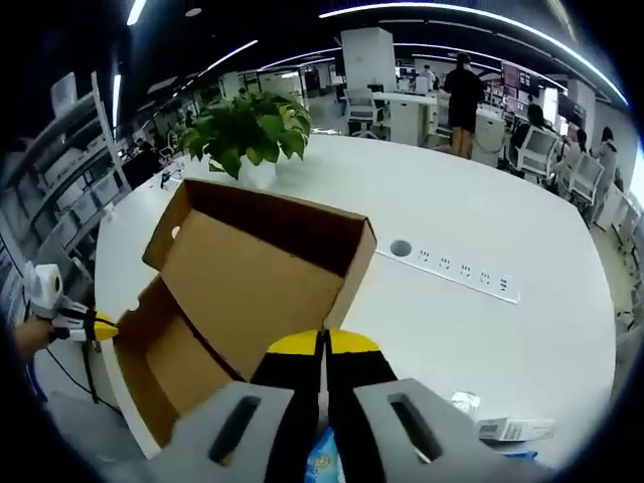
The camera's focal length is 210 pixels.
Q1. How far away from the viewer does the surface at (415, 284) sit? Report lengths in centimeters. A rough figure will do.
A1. Roughly 31cm.

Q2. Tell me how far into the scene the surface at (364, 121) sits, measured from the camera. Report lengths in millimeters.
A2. 2766mm from the camera.

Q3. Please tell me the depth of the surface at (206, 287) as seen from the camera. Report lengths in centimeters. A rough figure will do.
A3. Its depth is about 21cm.

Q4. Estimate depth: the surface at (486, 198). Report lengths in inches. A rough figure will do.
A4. 18in.

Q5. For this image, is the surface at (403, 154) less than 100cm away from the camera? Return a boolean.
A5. True

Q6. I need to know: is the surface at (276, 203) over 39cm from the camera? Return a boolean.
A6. False

